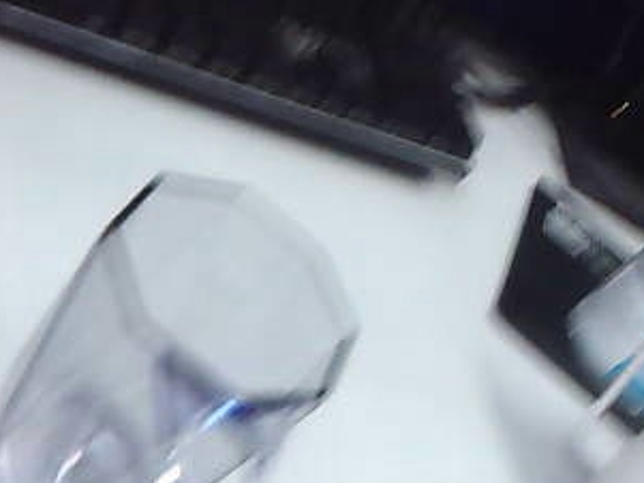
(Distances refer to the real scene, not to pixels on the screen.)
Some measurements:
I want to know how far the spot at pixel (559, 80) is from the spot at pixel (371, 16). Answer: 29.4 centimeters
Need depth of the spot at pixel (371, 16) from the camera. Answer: 60.8 centimeters
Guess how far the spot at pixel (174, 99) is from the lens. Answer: 51.8 centimeters
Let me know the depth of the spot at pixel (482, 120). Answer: 75.5 centimeters
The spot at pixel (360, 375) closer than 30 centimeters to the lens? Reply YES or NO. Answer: NO
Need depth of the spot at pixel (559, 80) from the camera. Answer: 84.2 centimeters
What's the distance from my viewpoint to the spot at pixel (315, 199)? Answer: 53.9 centimeters
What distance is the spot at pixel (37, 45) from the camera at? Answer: 46.9 centimeters
